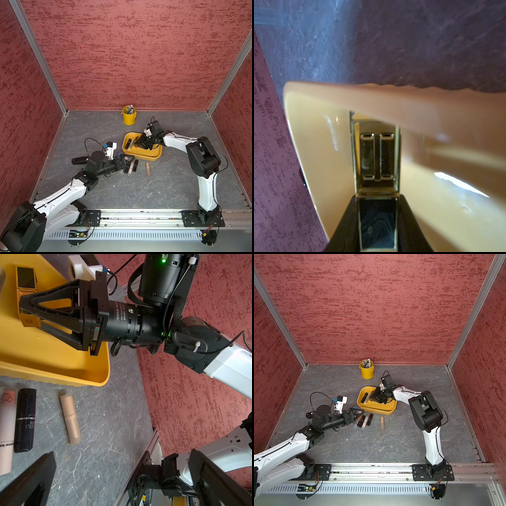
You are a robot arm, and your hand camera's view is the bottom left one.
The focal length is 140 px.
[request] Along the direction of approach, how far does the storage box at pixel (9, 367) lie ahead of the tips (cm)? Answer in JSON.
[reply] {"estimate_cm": 6.2}
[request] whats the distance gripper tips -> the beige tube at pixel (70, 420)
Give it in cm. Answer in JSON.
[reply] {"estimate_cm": 17.9}
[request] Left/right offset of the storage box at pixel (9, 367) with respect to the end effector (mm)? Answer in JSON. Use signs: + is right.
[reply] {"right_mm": -107}
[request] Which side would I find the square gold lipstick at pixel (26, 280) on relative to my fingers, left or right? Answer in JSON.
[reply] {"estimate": "left"}
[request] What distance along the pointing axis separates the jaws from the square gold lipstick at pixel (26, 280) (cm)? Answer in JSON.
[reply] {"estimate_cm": 16.5}
